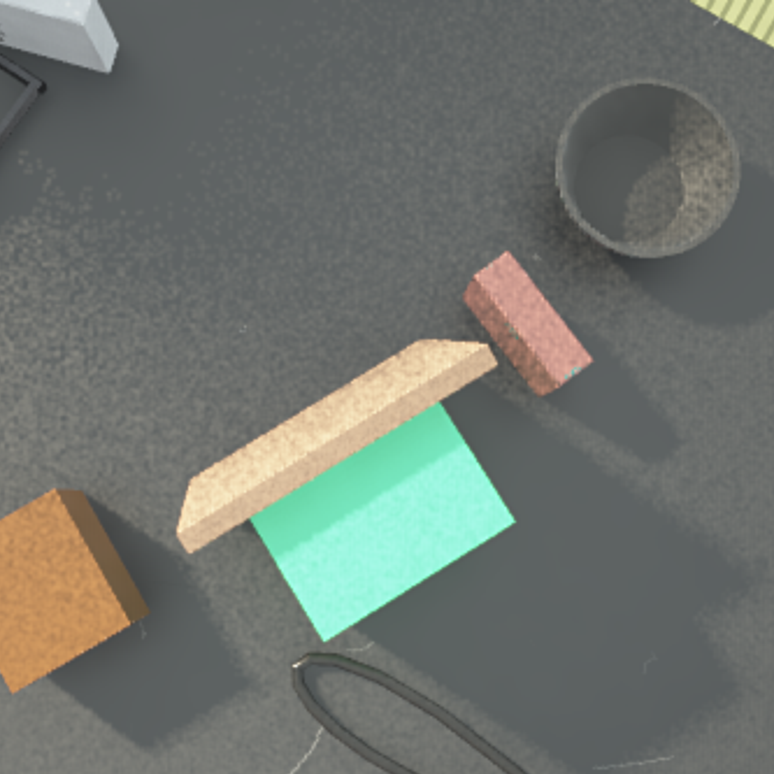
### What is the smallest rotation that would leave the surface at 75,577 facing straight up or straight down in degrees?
0°

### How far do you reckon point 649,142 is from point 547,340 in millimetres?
105 millimeters

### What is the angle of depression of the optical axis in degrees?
80°

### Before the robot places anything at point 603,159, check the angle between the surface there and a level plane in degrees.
1°

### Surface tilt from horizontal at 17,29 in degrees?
90°

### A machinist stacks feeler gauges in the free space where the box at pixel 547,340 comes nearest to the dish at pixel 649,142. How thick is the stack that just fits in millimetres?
30 millimeters

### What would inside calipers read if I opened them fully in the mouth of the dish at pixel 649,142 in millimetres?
66 millimeters

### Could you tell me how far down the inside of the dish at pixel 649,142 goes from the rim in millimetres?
20 millimeters

